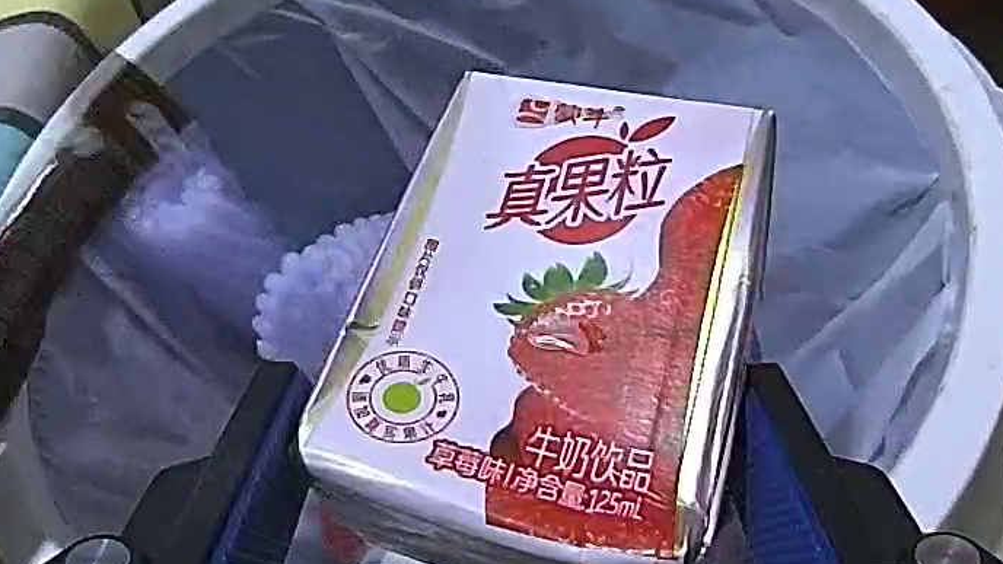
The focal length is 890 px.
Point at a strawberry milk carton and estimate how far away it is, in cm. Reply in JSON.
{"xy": [528, 389], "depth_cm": 10.4}
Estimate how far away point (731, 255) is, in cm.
11.2
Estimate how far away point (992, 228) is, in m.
0.151
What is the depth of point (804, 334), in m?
0.220
